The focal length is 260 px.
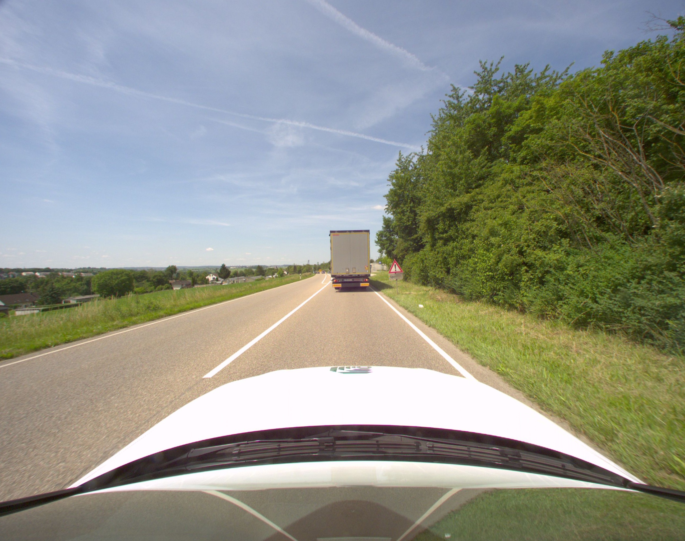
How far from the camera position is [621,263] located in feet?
16.4

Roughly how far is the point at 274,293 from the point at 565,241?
16.0 metres

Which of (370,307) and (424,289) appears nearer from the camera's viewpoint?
(370,307)

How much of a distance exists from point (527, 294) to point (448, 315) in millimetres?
2119

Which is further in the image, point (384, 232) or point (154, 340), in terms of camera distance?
point (384, 232)

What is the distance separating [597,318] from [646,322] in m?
0.88

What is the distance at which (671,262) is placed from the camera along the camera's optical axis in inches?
163

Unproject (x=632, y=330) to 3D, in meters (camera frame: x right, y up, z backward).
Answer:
(5.12, -1.10, -4.60)

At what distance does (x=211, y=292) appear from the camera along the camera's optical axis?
17.9m

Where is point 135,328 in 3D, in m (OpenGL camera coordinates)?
(-6.48, -1.79, -7.83)

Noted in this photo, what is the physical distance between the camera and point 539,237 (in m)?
7.19

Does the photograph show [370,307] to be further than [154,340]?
Yes

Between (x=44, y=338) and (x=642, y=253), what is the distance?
14.0 metres

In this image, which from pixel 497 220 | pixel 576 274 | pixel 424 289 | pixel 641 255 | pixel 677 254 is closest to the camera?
pixel 677 254

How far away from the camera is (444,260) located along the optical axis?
45.6 ft

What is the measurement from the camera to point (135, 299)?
38.3 feet

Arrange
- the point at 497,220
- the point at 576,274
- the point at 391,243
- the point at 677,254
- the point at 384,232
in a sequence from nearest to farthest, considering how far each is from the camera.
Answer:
the point at 677,254
the point at 576,274
the point at 497,220
the point at 384,232
the point at 391,243

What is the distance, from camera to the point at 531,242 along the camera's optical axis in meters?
7.25

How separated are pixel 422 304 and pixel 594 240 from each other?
5.12 m

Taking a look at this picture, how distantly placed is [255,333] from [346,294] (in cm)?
954

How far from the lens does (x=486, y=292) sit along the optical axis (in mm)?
9008

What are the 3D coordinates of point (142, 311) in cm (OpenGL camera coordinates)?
(-919, -188, -1153)

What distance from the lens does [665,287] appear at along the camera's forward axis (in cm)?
412
